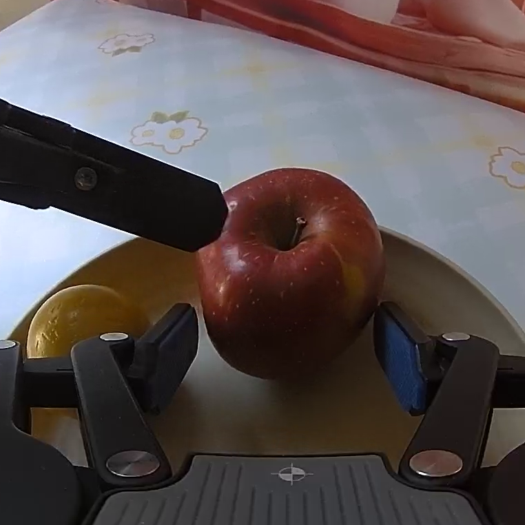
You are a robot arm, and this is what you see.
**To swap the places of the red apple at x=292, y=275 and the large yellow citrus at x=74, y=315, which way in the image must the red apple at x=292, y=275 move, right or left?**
left

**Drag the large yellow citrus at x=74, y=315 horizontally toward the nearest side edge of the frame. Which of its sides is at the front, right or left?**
left

